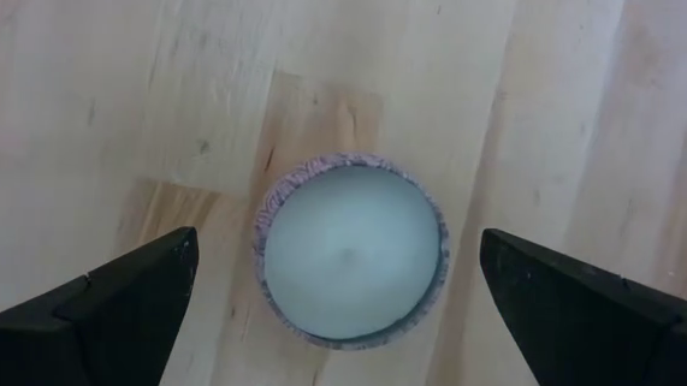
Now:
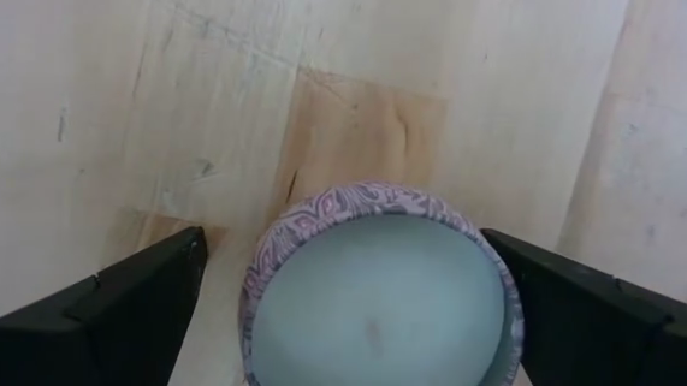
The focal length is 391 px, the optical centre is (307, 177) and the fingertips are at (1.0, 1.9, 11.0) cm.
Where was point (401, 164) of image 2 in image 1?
[351, 143]
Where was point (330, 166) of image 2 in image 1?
[298, 144]
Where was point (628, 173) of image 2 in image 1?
[517, 151]
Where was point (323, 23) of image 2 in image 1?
[291, 39]
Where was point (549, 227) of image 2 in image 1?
[463, 191]
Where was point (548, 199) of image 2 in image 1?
[460, 170]
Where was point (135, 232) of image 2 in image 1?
[147, 197]
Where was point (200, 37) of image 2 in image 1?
[199, 47]
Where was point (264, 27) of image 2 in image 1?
[247, 40]
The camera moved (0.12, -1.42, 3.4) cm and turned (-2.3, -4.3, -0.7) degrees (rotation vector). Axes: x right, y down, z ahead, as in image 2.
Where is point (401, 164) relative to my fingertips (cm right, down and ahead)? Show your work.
Match in image 1: (351, 143)
Lens distortion: small
With the camera's turn undone = (351, 143) rotated by (2.3, 4.3, 0.7) degrees = (382, 127)
Parallax in y = 127 - 164 = -37 px
Pixels from centre = 127 - 177 = -50 px
Depth = (focal length * move down - pixels from centre * move ahead) / parallax = (391 * (-1.42) - (-50) * 3.4) / (-37) = (-555.22 - (-170)) / (-37) = -385.22 / (-37) = 10.4 cm
Right of the camera = (x - centre x) * depth / focal length = (401 - 307) * 10.4 / 391 = 2.5 cm
Down from the camera = (y - centre y) * depth / focal length = (164 - 177) * 10.4 / 391 = -0.3 cm
From the fingertips = (right, down, depth) - fingertips = (2.5, -0.3, 10.4) - (1.0, 1.9, 11.0) = (1.5, -2.2, -0.6) cm
Would closing now pinch that exact spot? no
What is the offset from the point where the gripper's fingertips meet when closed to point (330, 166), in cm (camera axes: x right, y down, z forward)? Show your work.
Match in image 1: (298, 144)
Lens distortion: small
With the camera's turn undone = (298, 144) rotated by (2.3, 4.3, 0.7) degrees = (328, 128)
Parallax in y = 128 - 166 = -38 px
Pixels from centre = 128 - 177 = -49 px
Depth = (focal length * move down - pixels from centre * move ahead) / parallax = (391 * (-1.42) - (-49) * 3.4) / (-38) = (-555.22 - (-166.6)) / (-38) = -388.62 / (-38) = 10.2 cm
Right of the camera = (x - centre x) * depth / focal length = (330 - 307) * 10.2 / 391 = 0.6 cm
Down from the camera = (y - centre y) * depth / focal length = (166 - 177) * 10.2 / 391 = -0.3 cm
From the fingertips = (right, down, depth) - fingertips = (0.6, -0.3, 10.2) - (1.0, 1.9, 11.0) = (-0.4, -2.2, -0.8) cm
Would closing now pinch that exact spot? no
